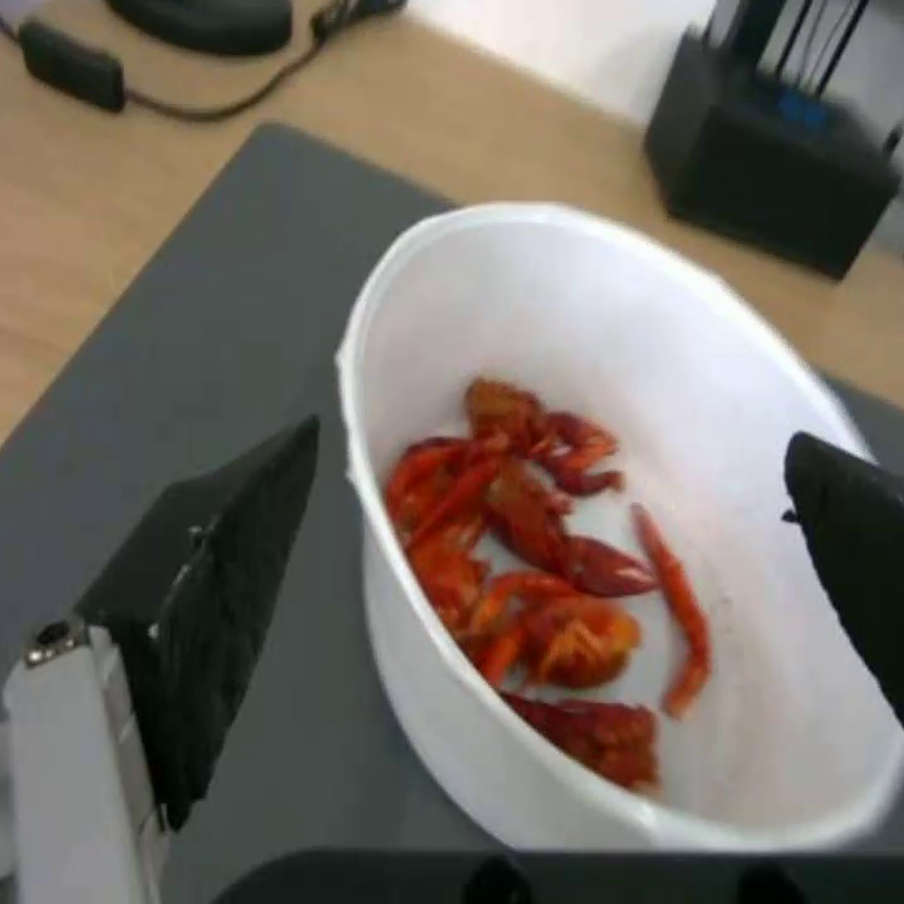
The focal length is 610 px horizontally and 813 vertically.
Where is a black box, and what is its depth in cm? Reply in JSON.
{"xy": [761, 161], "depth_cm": 54.7}
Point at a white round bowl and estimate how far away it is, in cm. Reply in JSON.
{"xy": [551, 299], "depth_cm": 32.7}
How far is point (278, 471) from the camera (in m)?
0.11
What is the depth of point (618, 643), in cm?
25.0
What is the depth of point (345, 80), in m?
0.55
